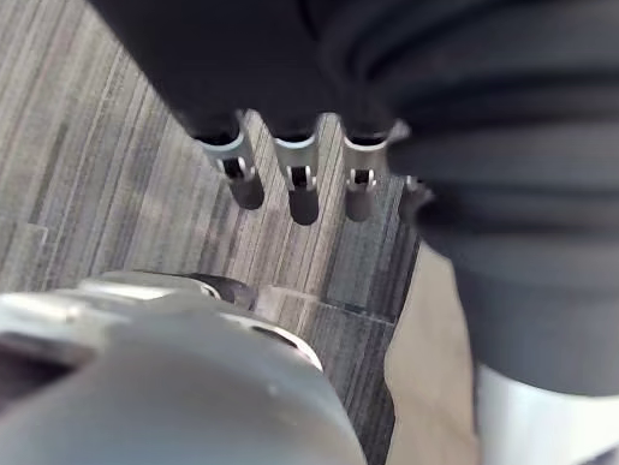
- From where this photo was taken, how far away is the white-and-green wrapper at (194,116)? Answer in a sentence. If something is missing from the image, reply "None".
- None
- Say the depth of the spot at (69,240). Tell me briefly.
- Maybe 61.5 cm.
- Depth estimate for the floor at (58,145), please. Tell me briefly. If something is missing from the image, reply "None".
- About 62.5 cm from the camera.
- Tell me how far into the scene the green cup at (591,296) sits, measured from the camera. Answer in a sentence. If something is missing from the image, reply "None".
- None
